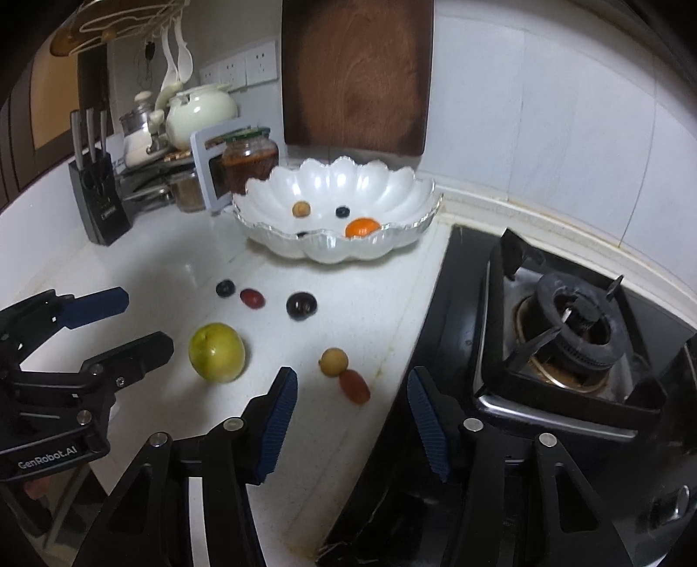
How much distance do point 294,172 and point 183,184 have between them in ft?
0.772

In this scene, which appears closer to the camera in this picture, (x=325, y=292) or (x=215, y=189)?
(x=325, y=292)

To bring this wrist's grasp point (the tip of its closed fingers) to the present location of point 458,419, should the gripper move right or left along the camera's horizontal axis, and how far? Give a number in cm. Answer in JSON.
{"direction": "right", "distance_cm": 3.4}

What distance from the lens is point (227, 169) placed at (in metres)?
0.381

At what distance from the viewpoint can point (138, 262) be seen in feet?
1.149

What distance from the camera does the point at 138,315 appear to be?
0.261 meters

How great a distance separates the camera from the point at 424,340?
0.234m

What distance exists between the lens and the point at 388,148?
1.266 ft

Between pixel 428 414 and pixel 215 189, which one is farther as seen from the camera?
pixel 215 189

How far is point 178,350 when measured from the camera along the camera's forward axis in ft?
0.744

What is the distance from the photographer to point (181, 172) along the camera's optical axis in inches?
15.91

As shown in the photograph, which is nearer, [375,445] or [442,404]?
[442,404]

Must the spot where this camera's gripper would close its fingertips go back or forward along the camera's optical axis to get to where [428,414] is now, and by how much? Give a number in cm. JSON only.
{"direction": "back", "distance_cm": 4.1}

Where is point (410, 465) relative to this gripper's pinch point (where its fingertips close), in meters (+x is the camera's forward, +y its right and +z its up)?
(0.023, 0.038, -0.074)

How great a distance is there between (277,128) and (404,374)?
53.3cm

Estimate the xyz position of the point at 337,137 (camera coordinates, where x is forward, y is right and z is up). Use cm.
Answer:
(40.7, -2.5, 28.3)

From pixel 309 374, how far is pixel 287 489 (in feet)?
0.317

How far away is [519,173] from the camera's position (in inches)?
13.46

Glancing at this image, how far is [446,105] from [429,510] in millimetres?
492

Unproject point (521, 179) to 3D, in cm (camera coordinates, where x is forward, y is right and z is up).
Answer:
(34.6, 27.9, 19.9)

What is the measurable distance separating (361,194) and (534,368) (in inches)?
14.82

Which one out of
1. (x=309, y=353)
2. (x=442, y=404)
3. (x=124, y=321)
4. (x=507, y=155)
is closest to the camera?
(x=442, y=404)

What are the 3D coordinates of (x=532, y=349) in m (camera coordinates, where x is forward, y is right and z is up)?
(0.157, 0.127, -0.035)

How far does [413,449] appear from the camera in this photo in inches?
6.34

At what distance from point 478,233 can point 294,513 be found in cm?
41.0

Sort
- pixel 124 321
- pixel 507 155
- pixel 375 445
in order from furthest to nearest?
pixel 507 155 → pixel 124 321 → pixel 375 445

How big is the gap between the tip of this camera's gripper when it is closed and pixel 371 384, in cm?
8.4
